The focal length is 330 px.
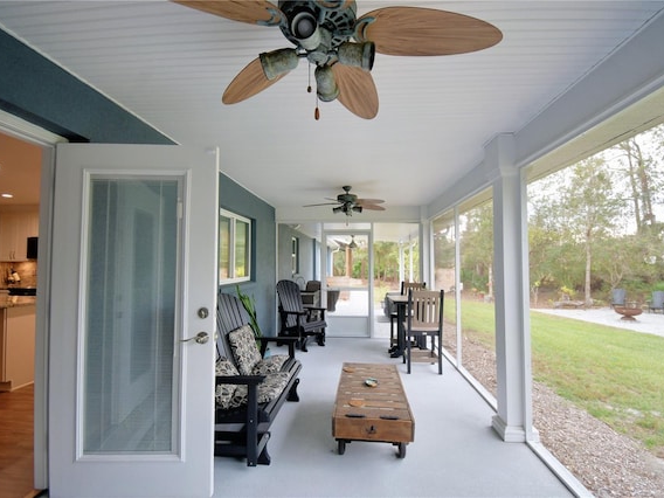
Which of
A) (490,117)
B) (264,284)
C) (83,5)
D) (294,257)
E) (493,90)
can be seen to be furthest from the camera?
(294,257)

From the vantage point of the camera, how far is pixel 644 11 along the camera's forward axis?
4.28 feet

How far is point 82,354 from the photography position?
6.30 feet

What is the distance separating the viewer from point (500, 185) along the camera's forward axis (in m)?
2.61

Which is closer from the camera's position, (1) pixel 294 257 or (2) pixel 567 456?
(2) pixel 567 456

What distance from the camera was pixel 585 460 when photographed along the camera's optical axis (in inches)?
84.4

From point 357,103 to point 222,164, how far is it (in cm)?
235

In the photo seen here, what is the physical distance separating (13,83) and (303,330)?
4.14 metres

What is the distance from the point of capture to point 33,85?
1.67 m

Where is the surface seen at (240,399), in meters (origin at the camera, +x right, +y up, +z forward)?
(-0.66, -1.08, 2.36)

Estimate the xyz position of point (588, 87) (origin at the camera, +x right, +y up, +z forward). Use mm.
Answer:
(1412, 891, 1742)

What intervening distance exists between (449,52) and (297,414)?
2.96 meters

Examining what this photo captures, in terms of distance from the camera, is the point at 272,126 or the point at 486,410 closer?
the point at 272,126

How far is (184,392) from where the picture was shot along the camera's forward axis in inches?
76.3

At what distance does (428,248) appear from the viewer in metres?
5.87

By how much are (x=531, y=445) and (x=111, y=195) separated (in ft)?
11.0

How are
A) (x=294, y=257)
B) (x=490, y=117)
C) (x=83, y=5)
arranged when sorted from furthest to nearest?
(x=294, y=257)
(x=490, y=117)
(x=83, y=5)

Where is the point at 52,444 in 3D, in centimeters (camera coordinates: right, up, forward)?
(-159, -112, 191)

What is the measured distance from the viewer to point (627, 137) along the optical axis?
175 cm

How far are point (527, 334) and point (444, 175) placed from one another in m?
2.11

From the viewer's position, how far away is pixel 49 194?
198 centimetres

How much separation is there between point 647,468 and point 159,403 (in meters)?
2.86
